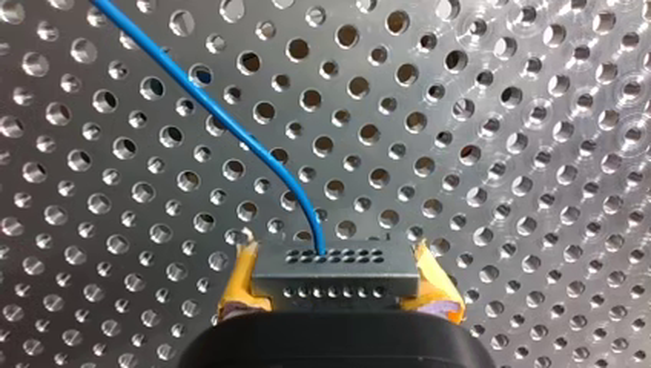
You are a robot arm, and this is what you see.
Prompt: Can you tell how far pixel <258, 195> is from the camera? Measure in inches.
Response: approx. 8.0 in

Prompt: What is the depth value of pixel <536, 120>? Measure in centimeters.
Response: approx. 19.8 cm

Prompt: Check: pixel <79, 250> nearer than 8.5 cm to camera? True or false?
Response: false

